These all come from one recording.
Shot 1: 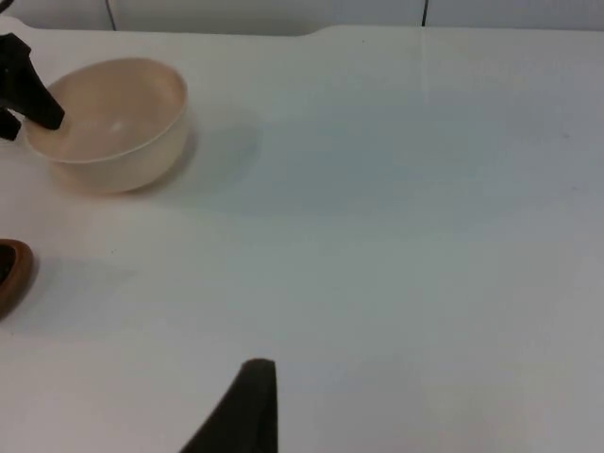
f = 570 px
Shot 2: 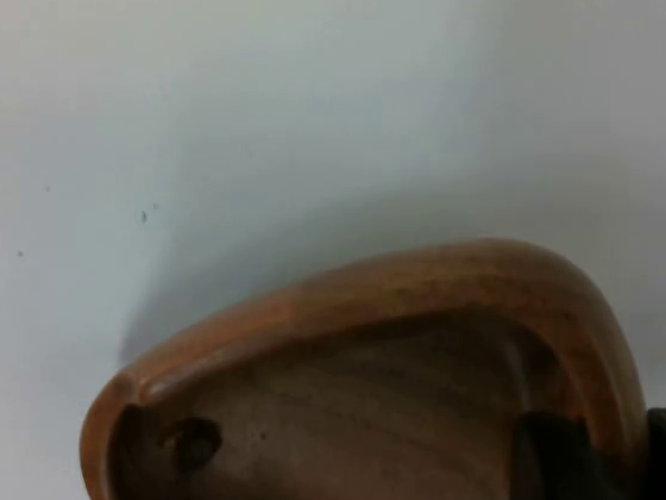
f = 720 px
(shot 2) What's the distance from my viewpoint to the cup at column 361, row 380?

That's 13.4 centimeters.

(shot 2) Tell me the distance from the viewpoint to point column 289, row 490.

It's 14.0 centimeters away.

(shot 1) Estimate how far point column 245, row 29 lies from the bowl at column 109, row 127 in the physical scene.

Estimated: 25.6 centimeters.

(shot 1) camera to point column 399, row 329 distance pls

Roughly 43.9 centimeters from the viewpoint.

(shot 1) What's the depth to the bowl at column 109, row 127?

About 58.6 centimeters.

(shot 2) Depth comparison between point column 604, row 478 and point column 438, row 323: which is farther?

Looks like point column 438, row 323.

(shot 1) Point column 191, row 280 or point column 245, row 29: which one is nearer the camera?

It looks like point column 191, row 280 is nearer.

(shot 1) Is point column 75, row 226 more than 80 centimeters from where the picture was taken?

no

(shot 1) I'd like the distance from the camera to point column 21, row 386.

That's 41.9 centimeters.

